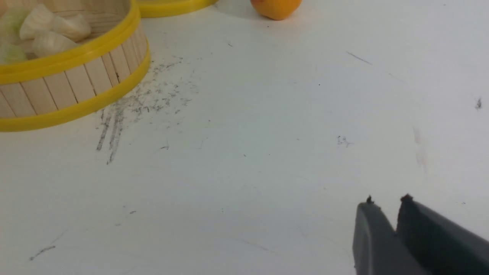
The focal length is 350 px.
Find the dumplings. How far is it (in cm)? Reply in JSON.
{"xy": [50, 42], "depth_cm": 38.3}
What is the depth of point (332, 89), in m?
0.368
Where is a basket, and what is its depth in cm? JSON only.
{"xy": [76, 81], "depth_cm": 32.3}
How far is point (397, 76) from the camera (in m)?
0.381
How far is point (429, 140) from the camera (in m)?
0.307
